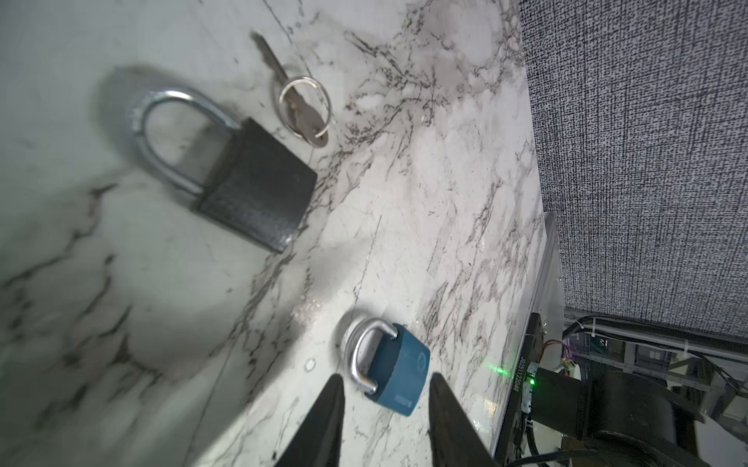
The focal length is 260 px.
[request] Would the charcoal padlock at (255, 193) be on the left or right hand side of a person looking over the camera's shoulder?
[reply] left
[request] To bring the blue padlock at (393, 381) into the middle of the view after focusing on the charcoal padlock at (255, 193), should I tell the operator to pan right or left?
[reply] right
[request] If the picture were flipped upside down, would the key at (307, 119) be above the charcoal padlock at (255, 193)?
[reply] no
